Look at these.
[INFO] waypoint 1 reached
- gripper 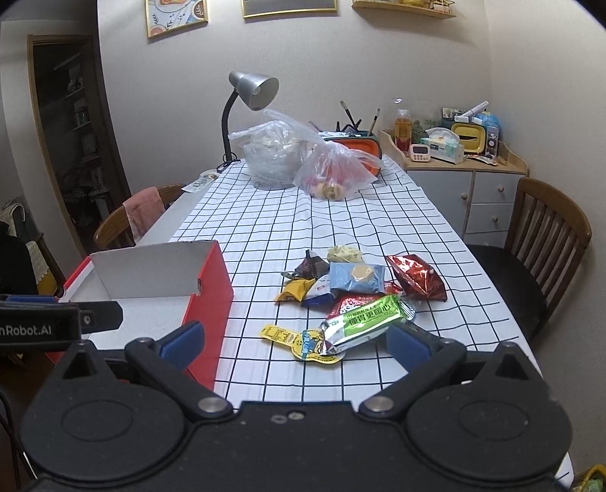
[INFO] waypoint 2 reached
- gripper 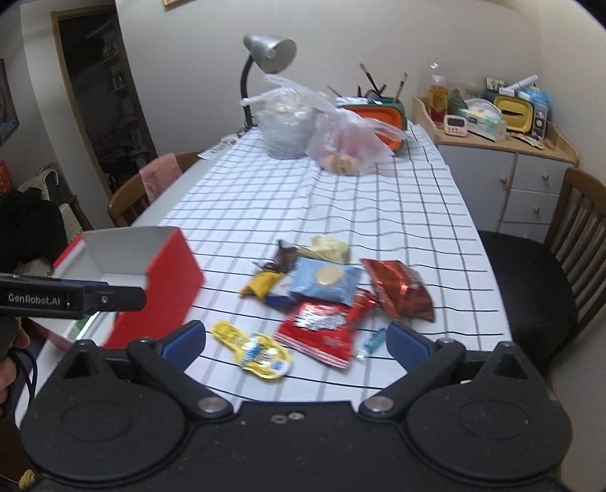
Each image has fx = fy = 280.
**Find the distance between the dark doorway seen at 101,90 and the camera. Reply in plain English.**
About 227.9cm.

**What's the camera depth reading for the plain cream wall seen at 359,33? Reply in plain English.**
Roughly 77.7cm from the viewpoint.

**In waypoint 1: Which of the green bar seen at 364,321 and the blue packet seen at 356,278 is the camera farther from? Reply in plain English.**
The blue packet is the farther one.

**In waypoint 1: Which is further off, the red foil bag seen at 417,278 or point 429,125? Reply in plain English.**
My answer is point 429,125.

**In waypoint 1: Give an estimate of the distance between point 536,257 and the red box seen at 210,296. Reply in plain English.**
Around 114.4cm, point to point.

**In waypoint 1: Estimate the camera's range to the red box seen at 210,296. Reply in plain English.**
That's 36.0cm.

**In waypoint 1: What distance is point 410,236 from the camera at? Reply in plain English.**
Roughly 56.3cm from the viewpoint.

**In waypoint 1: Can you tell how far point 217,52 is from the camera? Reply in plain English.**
Roughly 92.1cm from the viewpoint.

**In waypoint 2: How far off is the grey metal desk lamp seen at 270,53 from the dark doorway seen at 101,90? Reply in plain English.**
About 310.2cm apart.

